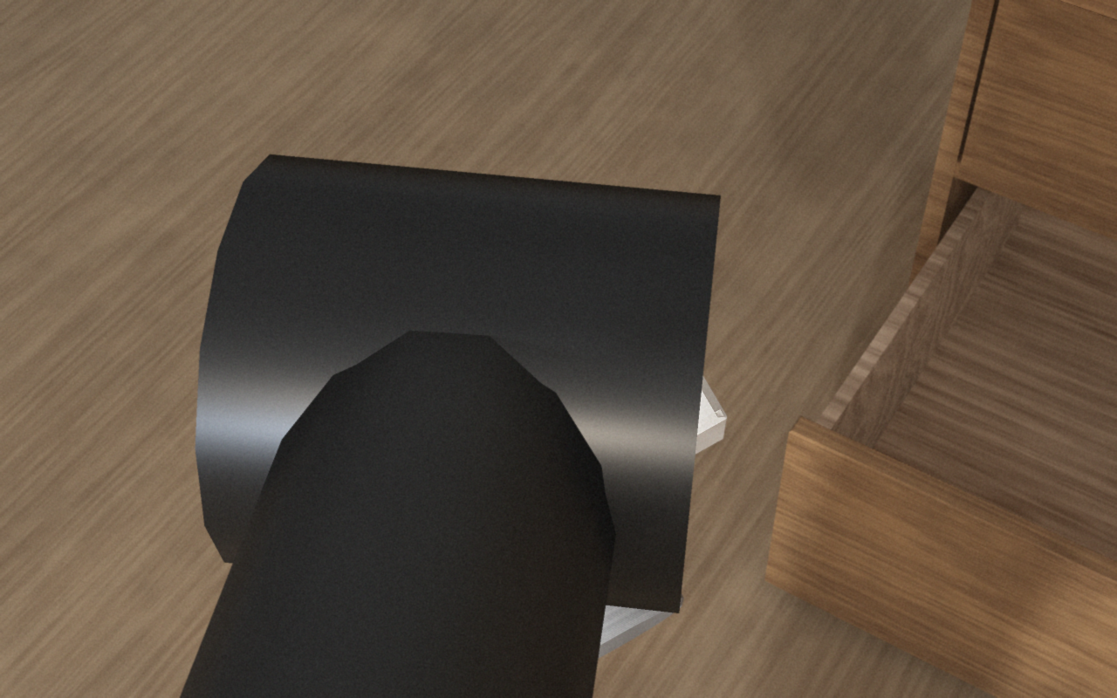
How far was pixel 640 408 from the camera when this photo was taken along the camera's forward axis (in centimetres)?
33.9

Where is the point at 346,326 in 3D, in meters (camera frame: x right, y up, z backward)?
(-0.043, 0.004, -0.345)

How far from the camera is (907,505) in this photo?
0.786 m

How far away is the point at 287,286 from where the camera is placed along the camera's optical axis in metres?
0.348

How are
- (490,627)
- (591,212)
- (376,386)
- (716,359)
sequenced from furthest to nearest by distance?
(716,359) → (591,212) → (376,386) → (490,627)

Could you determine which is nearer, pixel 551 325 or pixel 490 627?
pixel 490 627

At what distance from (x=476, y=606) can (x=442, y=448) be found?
3.7cm

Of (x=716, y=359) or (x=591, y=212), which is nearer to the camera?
(x=591, y=212)

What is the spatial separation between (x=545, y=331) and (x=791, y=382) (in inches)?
26.35

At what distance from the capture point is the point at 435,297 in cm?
34.6

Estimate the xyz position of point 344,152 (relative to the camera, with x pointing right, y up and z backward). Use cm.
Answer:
(-14.2, 13.0, -113.0)

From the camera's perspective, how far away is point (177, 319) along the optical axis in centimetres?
102.9

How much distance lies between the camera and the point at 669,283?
346mm

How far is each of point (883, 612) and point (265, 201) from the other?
561 millimetres

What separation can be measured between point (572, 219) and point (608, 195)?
0.017 meters

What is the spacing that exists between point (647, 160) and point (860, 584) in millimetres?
381

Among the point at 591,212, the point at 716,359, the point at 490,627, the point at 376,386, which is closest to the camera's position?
the point at 490,627

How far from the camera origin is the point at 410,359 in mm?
337

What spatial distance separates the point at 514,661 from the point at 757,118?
904 mm

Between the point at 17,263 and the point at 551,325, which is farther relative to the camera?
the point at 17,263

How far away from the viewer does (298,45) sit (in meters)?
1.205

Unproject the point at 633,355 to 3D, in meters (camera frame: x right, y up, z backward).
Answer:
(0.015, -0.001, -0.340)

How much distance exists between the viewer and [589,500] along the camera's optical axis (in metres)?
0.331
